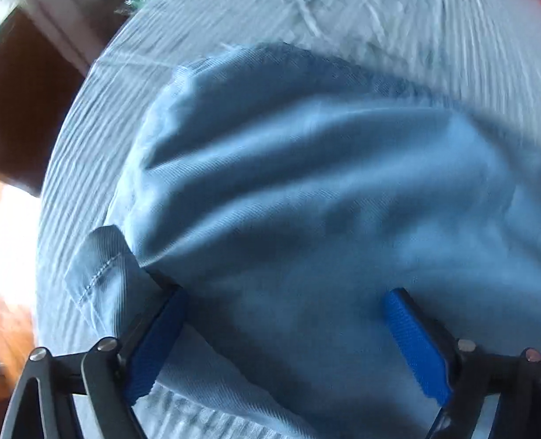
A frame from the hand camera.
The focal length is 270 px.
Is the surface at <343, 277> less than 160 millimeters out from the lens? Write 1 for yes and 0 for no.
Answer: 1
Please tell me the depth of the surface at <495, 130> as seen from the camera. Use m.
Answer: approximately 0.128 meters
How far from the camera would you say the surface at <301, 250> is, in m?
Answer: approximately 0.124 meters
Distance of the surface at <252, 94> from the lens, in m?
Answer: approximately 0.134 meters
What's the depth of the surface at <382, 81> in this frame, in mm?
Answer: approximately 146 millimeters
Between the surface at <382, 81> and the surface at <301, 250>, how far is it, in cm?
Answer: approximately 11.9 centimeters
